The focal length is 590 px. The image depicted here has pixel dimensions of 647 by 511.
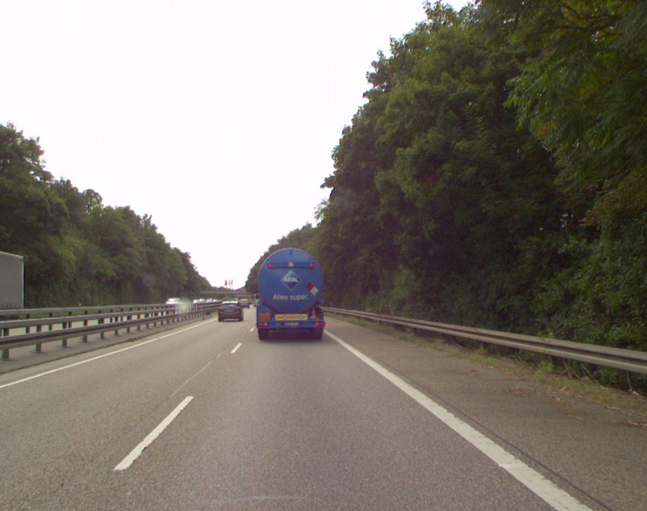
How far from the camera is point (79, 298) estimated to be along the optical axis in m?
70.4

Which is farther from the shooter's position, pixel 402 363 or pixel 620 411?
pixel 402 363

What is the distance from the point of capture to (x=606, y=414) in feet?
25.6

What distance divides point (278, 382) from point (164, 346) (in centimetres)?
949

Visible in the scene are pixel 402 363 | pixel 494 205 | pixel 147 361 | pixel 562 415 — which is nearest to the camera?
pixel 562 415

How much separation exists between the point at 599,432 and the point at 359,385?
4362 millimetres

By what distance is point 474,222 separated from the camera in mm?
21247

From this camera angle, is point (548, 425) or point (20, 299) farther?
point (20, 299)

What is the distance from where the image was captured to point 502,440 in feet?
21.2

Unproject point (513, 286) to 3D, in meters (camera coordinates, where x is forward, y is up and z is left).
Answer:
(20.49, -1.11, -6.32)

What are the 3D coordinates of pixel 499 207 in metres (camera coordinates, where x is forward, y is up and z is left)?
(19.86, 1.47, -5.61)

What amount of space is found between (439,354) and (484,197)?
624 centimetres

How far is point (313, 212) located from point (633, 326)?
160ft

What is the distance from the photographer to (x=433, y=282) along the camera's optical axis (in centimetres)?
3102

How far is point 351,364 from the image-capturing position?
13941 millimetres

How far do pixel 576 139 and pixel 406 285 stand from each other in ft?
85.7

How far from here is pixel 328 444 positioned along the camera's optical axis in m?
6.12

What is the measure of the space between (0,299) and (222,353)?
19395mm

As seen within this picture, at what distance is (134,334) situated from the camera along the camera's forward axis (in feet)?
84.0

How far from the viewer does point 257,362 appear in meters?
14.3

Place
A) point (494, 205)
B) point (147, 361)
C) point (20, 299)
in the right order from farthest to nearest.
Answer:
point (20, 299)
point (494, 205)
point (147, 361)

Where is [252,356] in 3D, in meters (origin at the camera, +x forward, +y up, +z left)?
(15.83, -2.73, 1.97)

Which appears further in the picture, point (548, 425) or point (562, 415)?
point (562, 415)
